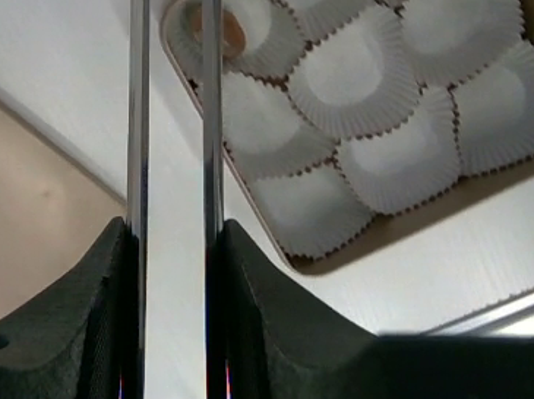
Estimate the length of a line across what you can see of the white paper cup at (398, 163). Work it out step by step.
True span ~ 6.8 cm
Endpoints: (356, 191), (453, 128)
Span in pixels = sqrt((453 - 356)**2 + (191 - 128)**2) = 116 px
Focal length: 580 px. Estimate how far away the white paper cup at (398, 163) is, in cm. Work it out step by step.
Distance from the camera = focal length * true span / span in pixels = 580 * 6.8 / 116 = 34.0 cm
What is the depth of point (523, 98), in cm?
34.4
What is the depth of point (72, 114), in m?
0.358
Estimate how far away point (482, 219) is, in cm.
39.2
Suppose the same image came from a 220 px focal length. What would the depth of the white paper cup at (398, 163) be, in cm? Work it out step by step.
Distance from the camera = focal length * true span / span in pixels = 220 * 6.8 / 116 = 12.9 cm
